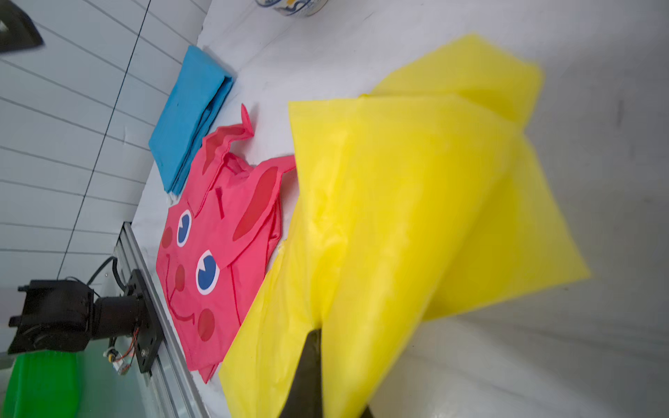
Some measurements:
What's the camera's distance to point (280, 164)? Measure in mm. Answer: 250
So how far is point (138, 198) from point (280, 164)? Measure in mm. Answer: 592
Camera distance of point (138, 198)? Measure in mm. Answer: 628
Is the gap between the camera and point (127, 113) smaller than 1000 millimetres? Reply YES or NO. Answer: YES
